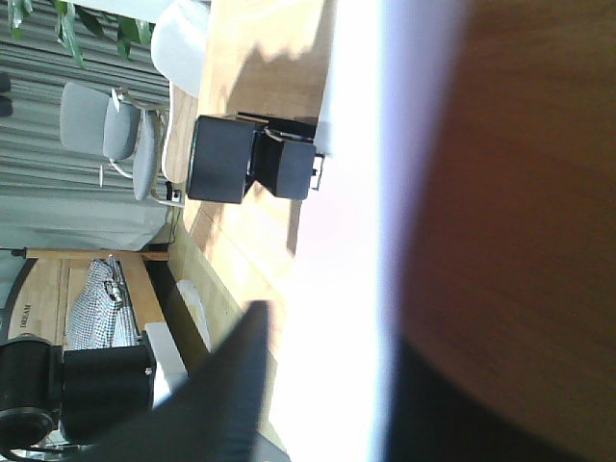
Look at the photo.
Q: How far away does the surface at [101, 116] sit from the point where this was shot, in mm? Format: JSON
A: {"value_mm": 2254}
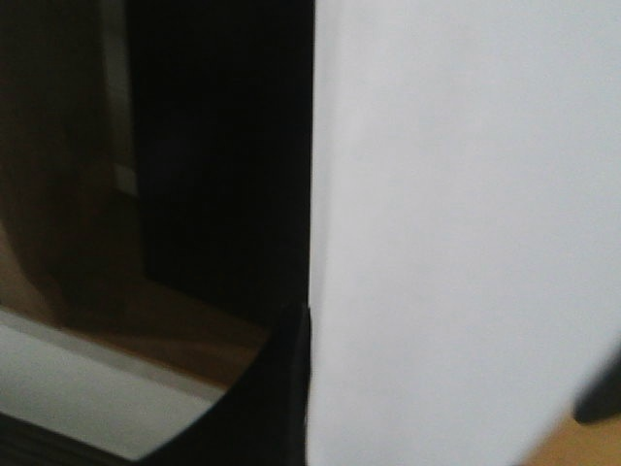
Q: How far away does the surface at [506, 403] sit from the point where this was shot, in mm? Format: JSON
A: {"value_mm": 126}
